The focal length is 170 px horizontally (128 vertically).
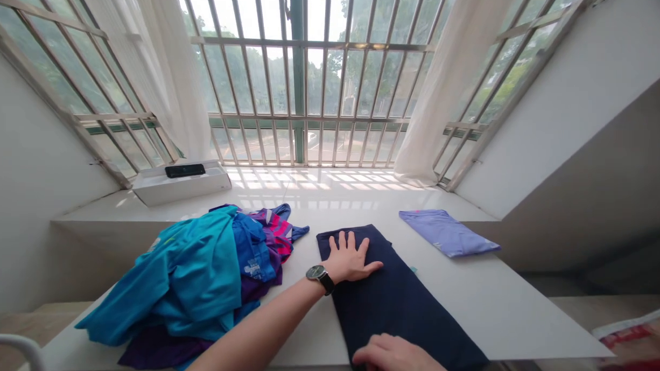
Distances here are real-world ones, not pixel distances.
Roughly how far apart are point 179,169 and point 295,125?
0.741m

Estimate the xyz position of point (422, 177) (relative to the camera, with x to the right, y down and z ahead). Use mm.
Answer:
(558, -63, 1043)

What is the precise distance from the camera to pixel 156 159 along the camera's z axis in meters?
0.987

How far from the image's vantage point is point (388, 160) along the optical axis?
48.51 inches

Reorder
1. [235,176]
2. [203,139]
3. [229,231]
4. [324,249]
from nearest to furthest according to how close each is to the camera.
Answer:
[229,231] < [324,249] < [203,139] < [235,176]

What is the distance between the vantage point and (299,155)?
1224 millimetres

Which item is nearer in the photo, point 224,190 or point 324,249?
point 324,249

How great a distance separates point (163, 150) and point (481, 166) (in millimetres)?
1847

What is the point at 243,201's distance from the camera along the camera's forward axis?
154.4cm

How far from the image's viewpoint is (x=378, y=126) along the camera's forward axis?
1090 mm

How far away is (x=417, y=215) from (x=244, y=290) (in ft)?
1.858

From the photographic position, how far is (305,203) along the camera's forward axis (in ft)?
5.059

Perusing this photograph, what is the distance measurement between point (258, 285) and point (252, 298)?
0.028 metres

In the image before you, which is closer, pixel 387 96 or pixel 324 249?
pixel 324 249

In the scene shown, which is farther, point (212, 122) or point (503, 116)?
point (212, 122)

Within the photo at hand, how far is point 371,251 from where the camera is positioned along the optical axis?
1.440ft

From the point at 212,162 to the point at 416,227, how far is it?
1.110m

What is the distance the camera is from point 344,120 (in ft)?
3.435

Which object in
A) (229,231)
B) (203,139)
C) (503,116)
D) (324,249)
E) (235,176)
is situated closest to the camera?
(229,231)

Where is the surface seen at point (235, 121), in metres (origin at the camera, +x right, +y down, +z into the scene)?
(-0.582, -0.522, 0.993)

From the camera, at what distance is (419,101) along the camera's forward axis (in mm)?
924

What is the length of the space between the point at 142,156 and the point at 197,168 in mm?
380

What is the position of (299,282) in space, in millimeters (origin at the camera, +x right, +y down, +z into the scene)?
(-57, 233, 299)
